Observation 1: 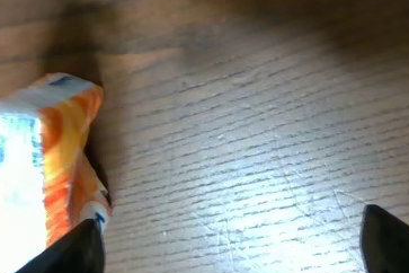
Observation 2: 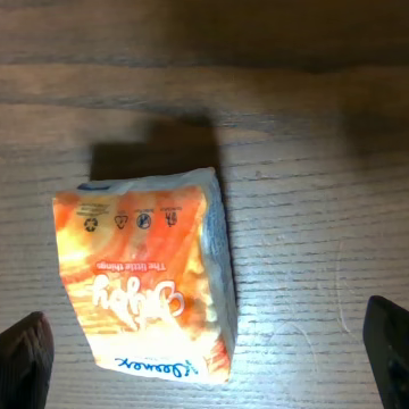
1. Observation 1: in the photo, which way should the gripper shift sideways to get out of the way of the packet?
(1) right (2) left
1
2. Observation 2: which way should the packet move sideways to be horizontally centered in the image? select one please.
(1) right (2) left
1
